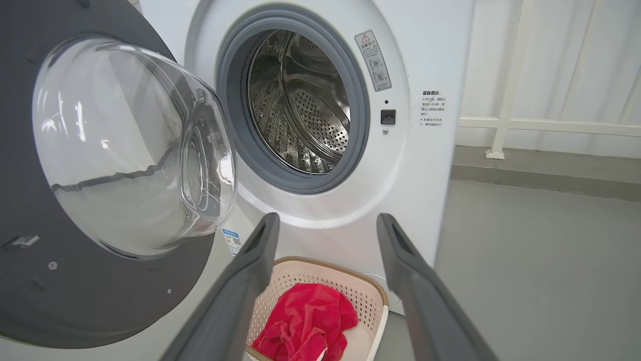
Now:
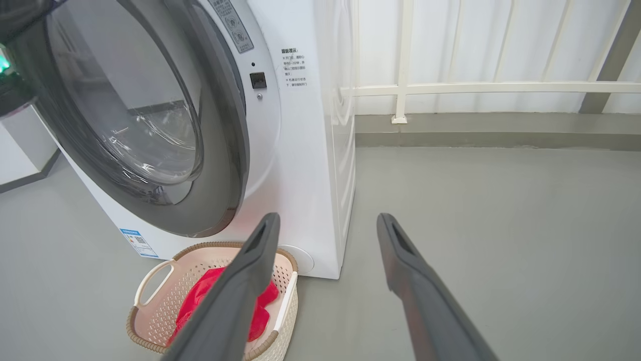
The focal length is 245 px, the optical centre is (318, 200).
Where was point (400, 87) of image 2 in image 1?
[501, 120]
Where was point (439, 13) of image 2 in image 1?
[555, 47]
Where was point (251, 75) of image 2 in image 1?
[382, 111]
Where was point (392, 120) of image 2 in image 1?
[487, 154]
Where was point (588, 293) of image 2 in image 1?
out of view
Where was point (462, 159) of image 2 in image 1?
[571, 207]
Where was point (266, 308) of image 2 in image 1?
[344, 333]
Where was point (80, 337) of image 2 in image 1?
[175, 319]
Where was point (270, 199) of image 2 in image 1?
[371, 228]
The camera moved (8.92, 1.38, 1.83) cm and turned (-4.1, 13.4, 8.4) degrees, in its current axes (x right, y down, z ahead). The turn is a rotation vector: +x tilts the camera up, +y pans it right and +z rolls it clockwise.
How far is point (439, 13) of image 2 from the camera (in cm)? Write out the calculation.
In image 1: (555, 47)
Lens distortion: too large to triangulate
Estimated depth ≈ 107.4 cm
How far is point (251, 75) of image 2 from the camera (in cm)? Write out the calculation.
In image 1: (382, 111)
Lens distortion: small
Without the rotation = (382, 111) rotated by (4.1, -13.4, -8.4) degrees = (310, 89)
Parallax in x = 310 - 251 = 59 px
Pixels from centre = 310 - 318 = -8 px
Depth = (focal length * move right - pixels from centre * move ahead) / parallax = (245 * 8.92 - (-8) * 1.83) / 59 = (2185.4 - (-14.64)) / 59 = 2200.04 / 59 = 37.3 cm
